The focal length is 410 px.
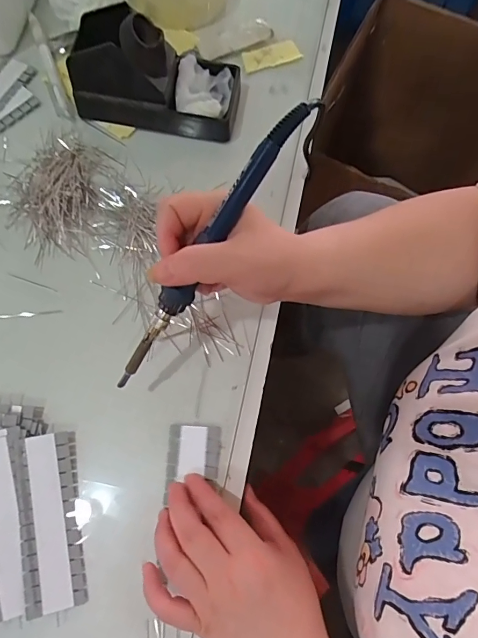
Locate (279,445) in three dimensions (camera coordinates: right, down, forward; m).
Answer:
(0.111, 0.351, 1.107)

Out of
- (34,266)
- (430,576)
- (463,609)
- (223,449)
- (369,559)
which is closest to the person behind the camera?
(463,609)

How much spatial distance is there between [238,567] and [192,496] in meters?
0.061

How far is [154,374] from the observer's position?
13.69 inches

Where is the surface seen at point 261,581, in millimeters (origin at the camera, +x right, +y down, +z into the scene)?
(15, 172, 254)

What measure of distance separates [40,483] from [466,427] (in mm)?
305

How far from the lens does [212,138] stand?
1.413 feet

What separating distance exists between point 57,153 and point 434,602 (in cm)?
46.8

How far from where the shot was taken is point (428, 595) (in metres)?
0.217

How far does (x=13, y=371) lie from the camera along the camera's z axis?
34.5 centimetres

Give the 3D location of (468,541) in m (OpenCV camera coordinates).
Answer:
(0.132, 0.129, 0.228)

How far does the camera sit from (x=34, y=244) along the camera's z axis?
38.4 cm

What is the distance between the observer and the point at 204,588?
0.255m

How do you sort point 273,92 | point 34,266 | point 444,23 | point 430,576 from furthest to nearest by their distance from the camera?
1. point 444,23
2. point 273,92
3. point 34,266
4. point 430,576

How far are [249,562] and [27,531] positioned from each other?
0.546 ft

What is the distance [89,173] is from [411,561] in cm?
41.5

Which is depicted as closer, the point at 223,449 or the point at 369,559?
the point at 369,559

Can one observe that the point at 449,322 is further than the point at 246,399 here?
Yes

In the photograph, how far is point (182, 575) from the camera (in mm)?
260

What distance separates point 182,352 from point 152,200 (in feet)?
0.494

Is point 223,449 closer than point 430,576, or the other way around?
point 430,576

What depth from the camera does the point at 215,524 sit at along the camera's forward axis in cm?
27.9

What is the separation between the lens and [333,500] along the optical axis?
0.554 m
